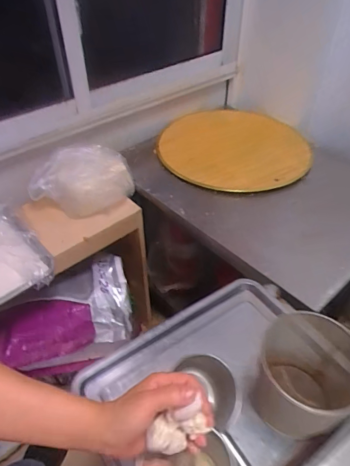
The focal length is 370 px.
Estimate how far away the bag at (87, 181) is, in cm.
103.6
